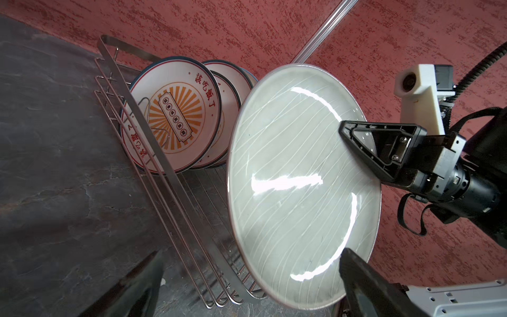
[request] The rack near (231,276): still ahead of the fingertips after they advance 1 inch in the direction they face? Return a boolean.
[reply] true
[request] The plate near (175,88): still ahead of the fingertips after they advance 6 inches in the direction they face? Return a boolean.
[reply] true
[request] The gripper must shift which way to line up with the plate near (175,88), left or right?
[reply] Left for the plate near (175,88).
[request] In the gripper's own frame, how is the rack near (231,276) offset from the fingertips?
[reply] Measured from the fingertips in the gripper's frame, the rack near (231,276) lies 0.7 inches to the left, 3.4 inches down and 1.8 inches forward.
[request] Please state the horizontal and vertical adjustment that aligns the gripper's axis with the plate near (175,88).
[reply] Shift 4.8 inches to the left and 2.0 inches up.
